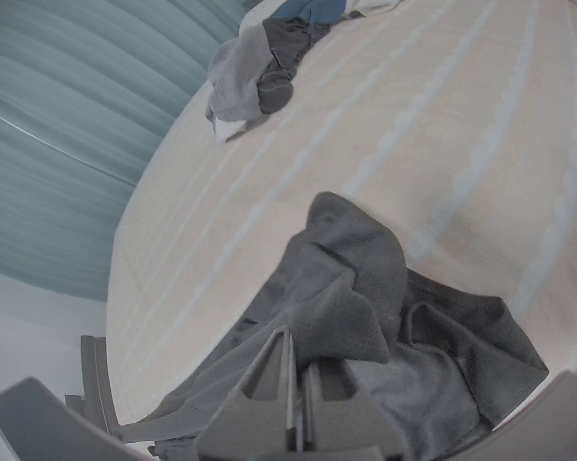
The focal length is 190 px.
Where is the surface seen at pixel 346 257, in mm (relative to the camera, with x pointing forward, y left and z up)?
(132, -41, -19)

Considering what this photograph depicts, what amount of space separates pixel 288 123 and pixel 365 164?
0.468 ft

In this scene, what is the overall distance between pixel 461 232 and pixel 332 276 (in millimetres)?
95

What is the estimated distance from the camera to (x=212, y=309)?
8.82 inches

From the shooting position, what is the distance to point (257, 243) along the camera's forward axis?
211mm

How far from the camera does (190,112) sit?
28.29 inches

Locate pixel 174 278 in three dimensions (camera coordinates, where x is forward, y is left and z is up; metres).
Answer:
(0.310, 0.203, -0.085)

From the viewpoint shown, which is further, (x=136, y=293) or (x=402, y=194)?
(x=136, y=293)

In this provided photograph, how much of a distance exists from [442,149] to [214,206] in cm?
29.5

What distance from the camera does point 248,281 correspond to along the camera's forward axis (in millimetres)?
201

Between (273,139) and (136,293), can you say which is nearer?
(273,139)

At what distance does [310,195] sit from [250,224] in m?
0.08

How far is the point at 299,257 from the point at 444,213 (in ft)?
0.38

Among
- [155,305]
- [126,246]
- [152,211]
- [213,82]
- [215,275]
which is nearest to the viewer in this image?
[215,275]

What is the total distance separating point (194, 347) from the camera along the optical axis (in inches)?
8.93

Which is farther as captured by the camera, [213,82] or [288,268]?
[213,82]

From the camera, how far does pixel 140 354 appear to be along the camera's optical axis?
34.3 centimetres

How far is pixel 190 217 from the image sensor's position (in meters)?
0.33

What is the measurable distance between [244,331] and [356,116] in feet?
0.82

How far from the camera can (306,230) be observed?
16.5 cm

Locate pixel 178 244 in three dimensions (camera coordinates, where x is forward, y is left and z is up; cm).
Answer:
(33.2, 20.4, -2.7)

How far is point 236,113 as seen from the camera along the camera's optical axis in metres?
0.26

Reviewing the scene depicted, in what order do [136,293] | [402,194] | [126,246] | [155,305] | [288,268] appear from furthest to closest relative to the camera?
[126,246]
[136,293]
[155,305]
[288,268]
[402,194]
